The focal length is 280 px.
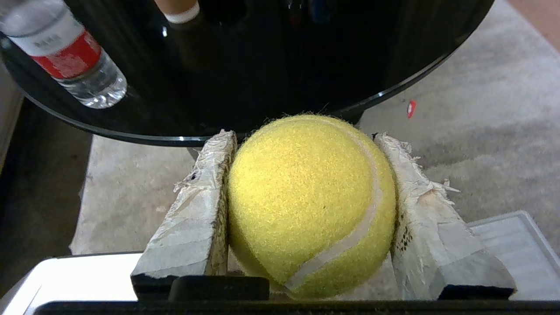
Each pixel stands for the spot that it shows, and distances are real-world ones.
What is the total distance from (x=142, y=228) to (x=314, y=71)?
638 mm

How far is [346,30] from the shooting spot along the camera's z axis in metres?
0.403

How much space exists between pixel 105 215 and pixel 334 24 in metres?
0.763

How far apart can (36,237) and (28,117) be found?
0.481 meters

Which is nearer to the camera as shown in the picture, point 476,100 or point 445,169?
point 445,169

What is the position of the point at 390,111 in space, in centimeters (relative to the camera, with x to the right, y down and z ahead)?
(33.2, -14.4, 83.9)

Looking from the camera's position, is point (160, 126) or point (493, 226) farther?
point (493, 226)

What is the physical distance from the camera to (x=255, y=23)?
43.1 cm

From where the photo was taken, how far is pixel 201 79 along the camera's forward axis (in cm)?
38.5

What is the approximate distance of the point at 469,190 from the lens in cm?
70.1

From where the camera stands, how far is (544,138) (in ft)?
2.451

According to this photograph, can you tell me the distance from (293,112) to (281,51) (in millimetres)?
111

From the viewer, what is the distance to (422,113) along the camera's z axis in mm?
824

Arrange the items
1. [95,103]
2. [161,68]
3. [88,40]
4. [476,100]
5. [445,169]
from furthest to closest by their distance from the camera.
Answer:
1. [476,100]
2. [445,169]
3. [161,68]
4. [95,103]
5. [88,40]

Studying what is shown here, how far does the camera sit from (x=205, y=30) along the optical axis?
438 mm

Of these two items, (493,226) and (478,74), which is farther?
(478,74)

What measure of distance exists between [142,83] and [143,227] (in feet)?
1.611

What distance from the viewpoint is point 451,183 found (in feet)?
2.347

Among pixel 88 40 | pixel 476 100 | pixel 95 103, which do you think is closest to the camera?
pixel 88 40

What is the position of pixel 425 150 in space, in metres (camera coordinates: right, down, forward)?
(0.400, -0.025, 0.767)

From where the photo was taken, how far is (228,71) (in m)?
0.387

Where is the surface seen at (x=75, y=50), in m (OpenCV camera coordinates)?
(-0.225, -0.120, 0.306)

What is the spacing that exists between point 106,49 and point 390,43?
0.429 m
